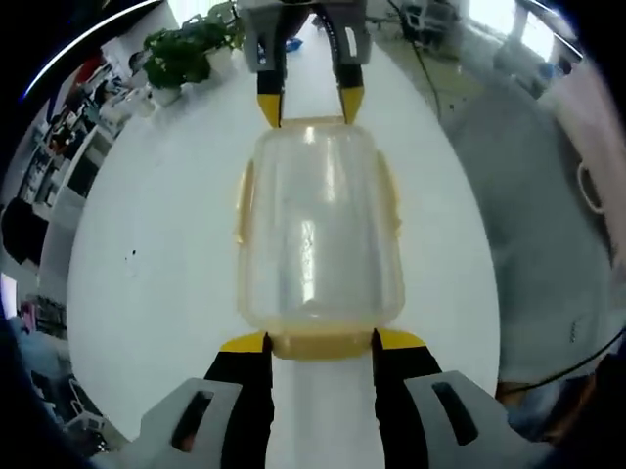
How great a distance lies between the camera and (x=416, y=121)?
302 mm

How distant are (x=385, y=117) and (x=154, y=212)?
46.0 centimetres

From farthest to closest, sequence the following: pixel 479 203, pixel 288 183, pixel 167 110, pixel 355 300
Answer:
pixel 167 110 > pixel 479 203 > pixel 288 183 > pixel 355 300

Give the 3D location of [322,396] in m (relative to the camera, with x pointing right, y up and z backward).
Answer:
(0.003, -0.178, -0.178)

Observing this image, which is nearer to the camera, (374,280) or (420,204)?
(374,280)

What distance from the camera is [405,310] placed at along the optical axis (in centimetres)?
20.5

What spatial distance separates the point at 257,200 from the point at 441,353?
10.33 inches

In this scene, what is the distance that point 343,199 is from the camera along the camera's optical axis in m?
0.192

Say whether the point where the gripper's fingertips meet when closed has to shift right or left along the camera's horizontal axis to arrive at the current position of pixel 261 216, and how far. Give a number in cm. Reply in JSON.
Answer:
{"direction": "left", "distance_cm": 5.1}

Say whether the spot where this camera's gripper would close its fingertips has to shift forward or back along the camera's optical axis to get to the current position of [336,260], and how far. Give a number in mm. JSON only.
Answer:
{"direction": "forward", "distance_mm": 47}

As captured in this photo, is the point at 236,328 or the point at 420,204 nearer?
the point at 236,328

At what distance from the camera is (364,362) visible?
189mm

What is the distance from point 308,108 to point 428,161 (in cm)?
23.4

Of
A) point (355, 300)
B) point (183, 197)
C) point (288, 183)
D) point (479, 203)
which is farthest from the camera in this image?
point (183, 197)

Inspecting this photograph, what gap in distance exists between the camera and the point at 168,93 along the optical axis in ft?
1.434

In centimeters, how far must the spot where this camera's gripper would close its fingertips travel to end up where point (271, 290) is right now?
5.1

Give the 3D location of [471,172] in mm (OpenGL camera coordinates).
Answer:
(244, 100, -255)

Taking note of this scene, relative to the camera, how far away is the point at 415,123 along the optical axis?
0.300 meters

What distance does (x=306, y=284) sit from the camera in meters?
0.163

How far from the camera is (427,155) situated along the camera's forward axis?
0.894 feet

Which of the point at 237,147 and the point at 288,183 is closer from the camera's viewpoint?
the point at 288,183

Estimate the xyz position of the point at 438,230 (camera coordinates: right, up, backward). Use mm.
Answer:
(151, 6, -231)

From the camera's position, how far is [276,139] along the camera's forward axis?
205mm

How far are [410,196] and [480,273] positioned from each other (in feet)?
0.462

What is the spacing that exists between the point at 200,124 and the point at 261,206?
373mm

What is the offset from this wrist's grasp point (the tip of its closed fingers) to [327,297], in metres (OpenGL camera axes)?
(0.009, 0.001, -0.034)
